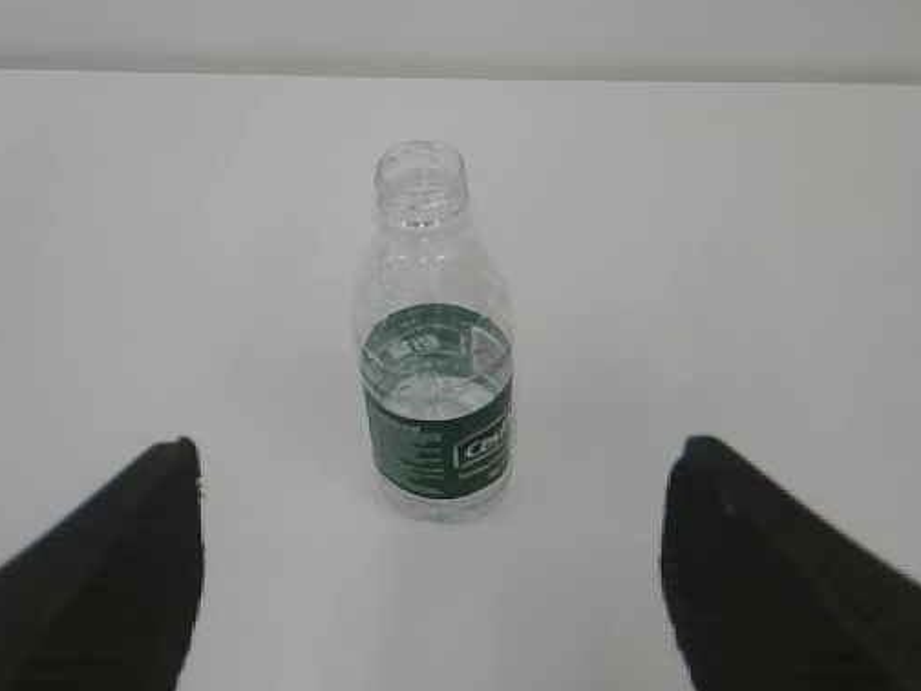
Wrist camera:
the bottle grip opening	6 cm
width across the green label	5 cm
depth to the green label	31 cm
